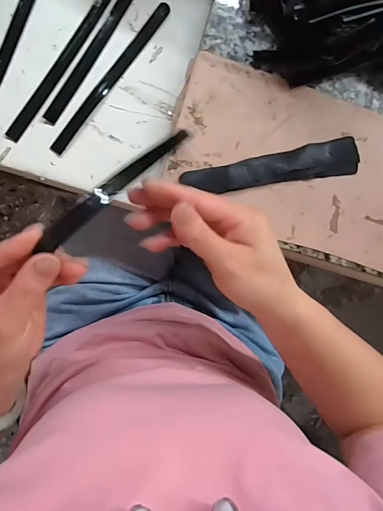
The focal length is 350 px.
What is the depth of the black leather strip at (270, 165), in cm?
32.7
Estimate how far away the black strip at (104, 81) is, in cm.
34.0
